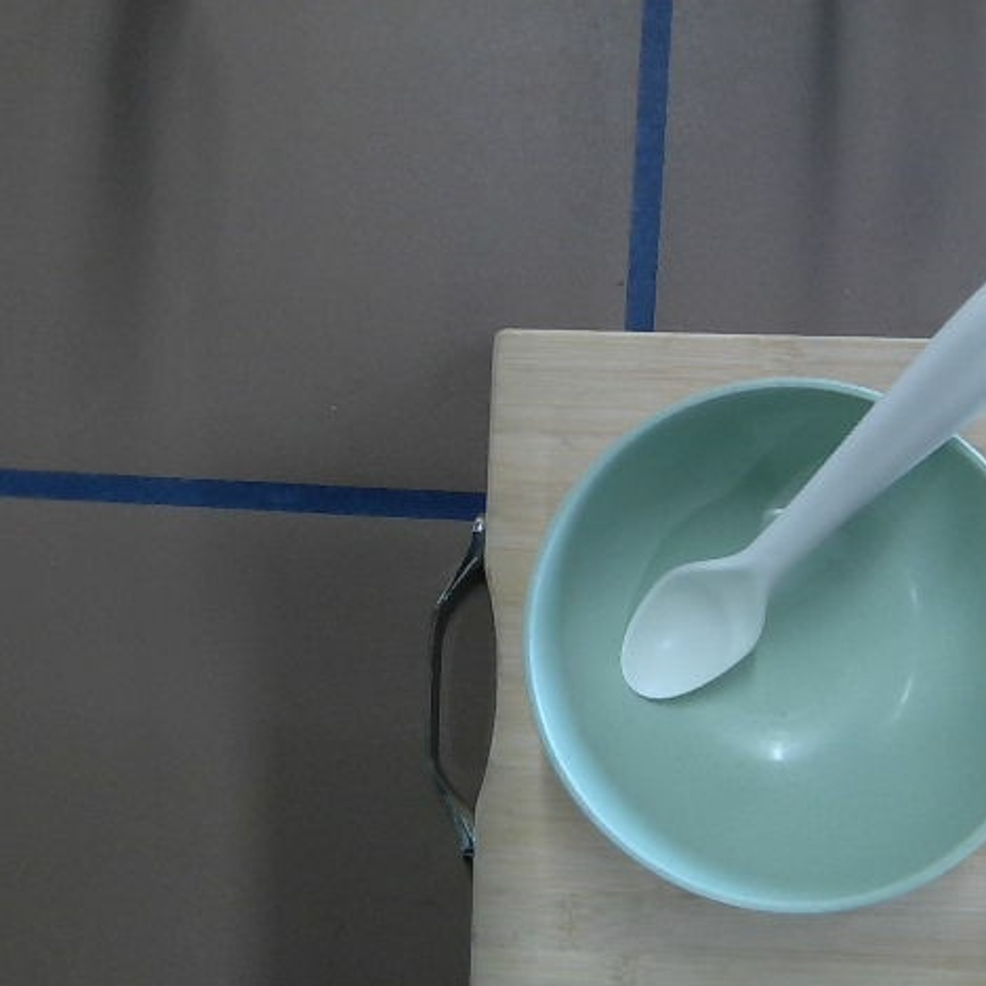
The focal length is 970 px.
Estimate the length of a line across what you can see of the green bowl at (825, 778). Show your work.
Physical size ≈ 13.4 cm
Opposite edges: (793, 381), (793, 911)
Size in the image = 911 − 381 = 530 px
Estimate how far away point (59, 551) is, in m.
0.346
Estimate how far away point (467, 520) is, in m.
0.341
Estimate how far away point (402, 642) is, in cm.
34.1
